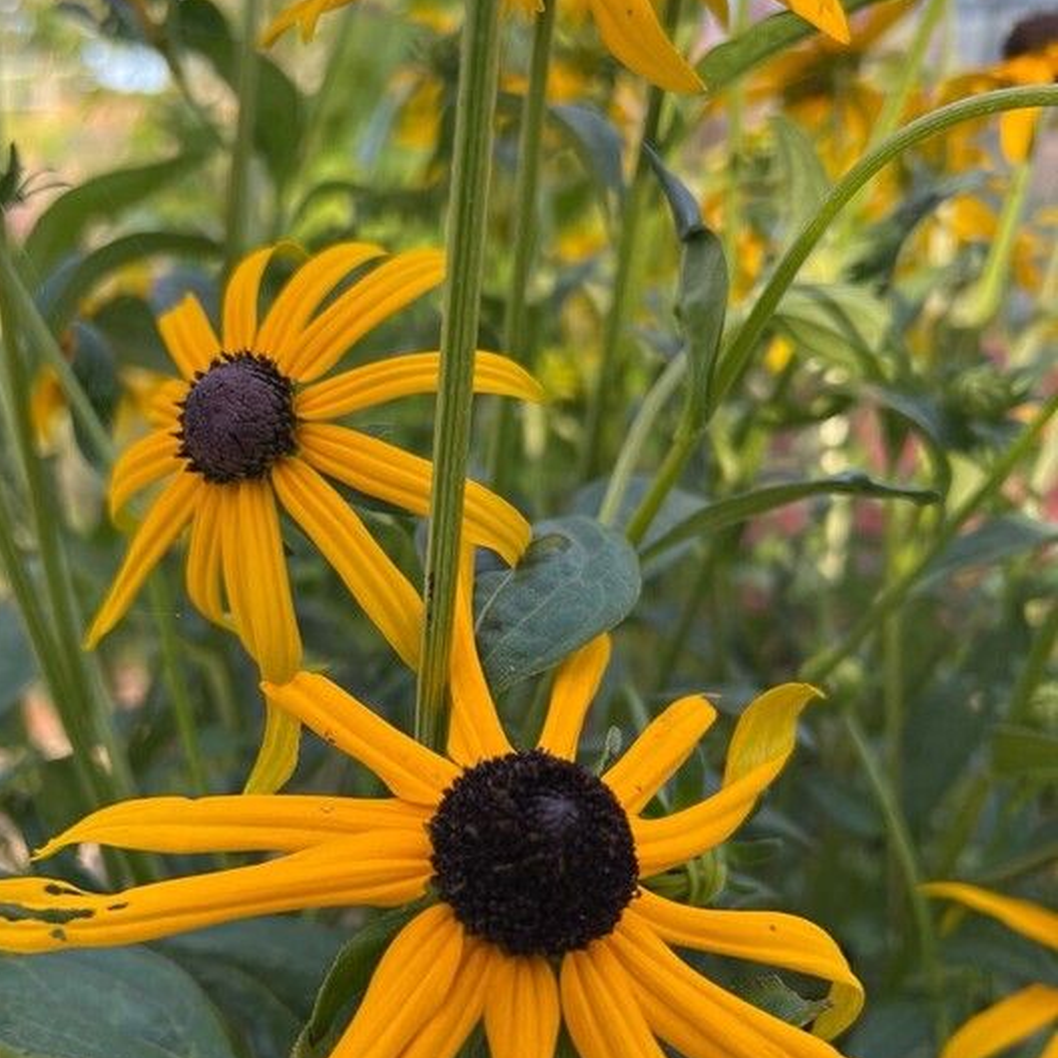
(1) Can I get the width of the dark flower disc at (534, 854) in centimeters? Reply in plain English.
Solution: I'd say 1.5 centimeters.
